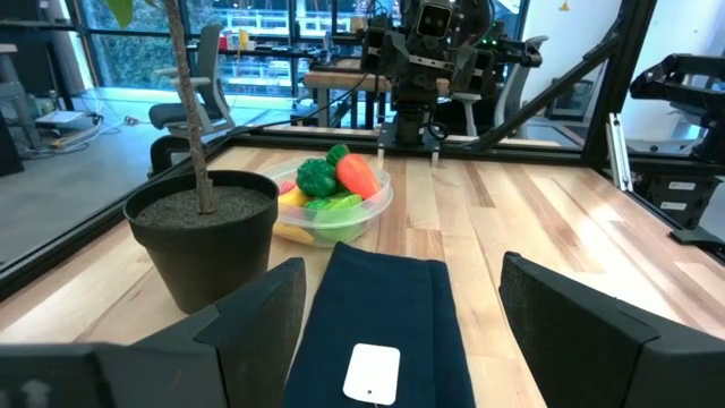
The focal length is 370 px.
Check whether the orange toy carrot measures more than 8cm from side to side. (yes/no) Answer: No
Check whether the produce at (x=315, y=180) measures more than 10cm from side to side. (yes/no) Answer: No
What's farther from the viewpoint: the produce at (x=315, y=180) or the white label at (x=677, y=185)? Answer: The white label
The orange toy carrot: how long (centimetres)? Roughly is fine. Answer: Approx. 6cm
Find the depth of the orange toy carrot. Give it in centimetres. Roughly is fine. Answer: Approx. 45cm
